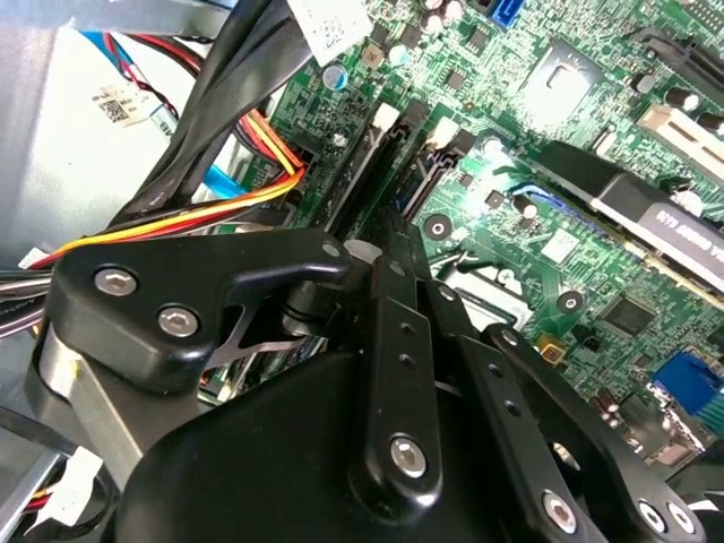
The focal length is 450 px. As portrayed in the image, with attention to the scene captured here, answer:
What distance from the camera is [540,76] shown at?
0.17 m

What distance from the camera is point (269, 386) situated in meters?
0.07

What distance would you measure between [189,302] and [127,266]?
0.01 meters

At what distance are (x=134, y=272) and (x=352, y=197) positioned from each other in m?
0.11

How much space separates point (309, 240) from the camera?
0.12m

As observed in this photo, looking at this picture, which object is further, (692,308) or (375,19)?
(692,308)

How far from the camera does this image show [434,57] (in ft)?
0.53

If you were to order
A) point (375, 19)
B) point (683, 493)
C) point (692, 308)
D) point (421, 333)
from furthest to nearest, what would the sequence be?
point (692, 308) > point (683, 493) > point (375, 19) > point (421, 333)

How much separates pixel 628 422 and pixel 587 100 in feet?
0.57

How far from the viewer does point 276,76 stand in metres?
0.10

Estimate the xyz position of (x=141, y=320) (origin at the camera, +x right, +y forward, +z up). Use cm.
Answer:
(-3.4, 7.0, -0.8)

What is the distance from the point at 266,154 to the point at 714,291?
0.451 ft

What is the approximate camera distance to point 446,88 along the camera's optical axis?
0.17 metres

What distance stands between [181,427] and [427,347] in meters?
0.05

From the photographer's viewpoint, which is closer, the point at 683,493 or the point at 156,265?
the point at 156,265

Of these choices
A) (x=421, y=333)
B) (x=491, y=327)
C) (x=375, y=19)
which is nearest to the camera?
(x=421, y=333)

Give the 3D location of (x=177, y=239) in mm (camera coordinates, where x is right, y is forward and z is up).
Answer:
(-38, 91, 6)

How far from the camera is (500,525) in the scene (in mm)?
69

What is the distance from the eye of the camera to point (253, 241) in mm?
104

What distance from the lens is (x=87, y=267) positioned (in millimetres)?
74

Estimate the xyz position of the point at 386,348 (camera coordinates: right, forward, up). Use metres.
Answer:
(0.005, 0.086, -0.016)

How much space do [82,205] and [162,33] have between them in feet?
0.45

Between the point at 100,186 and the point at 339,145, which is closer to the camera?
the point at 339,145
